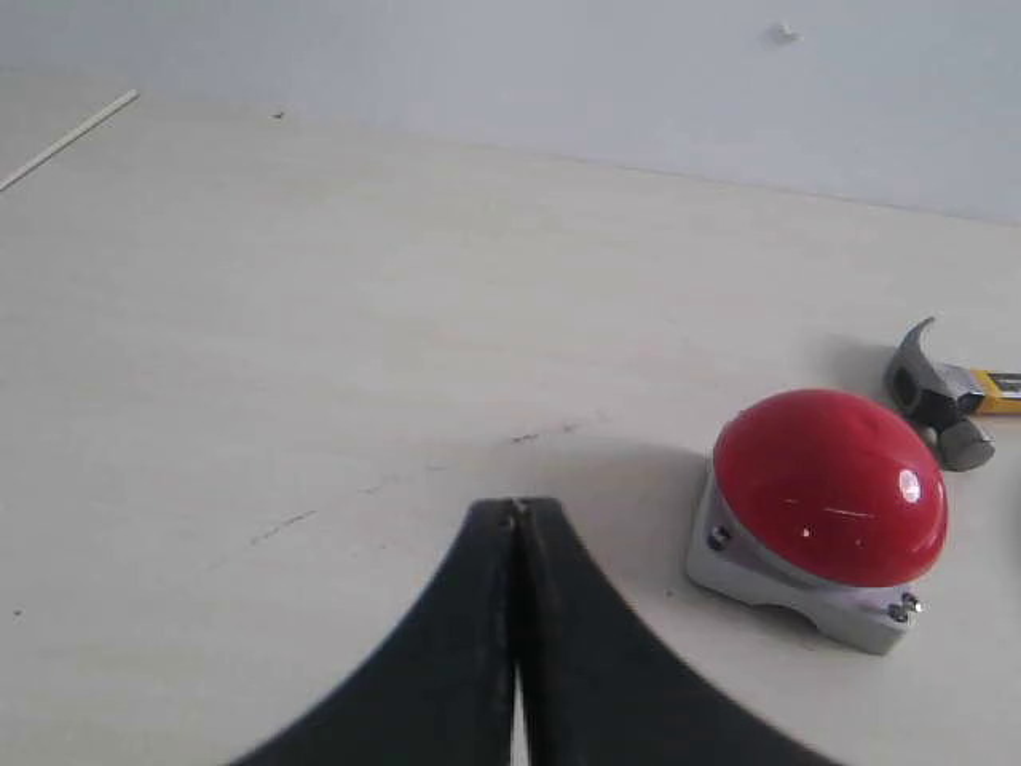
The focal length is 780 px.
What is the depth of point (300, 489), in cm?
34.2
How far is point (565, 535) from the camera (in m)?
0.103
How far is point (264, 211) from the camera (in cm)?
54.0
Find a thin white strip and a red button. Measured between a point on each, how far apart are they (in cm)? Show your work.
Thin white strip: pixel (63, 141), depth ≈ 59.0 cm
Red button: pixel (828, 485), depth ≈ 27.4 cm
Gap in the image plane ≈ 48.5 cm
Depth gap = 59.0 - 27.4 = 31.6 cm
Total distance = √(gap in the image plane² + depth gap²) = √(48.5² + 31.6²) = 57.9 cm
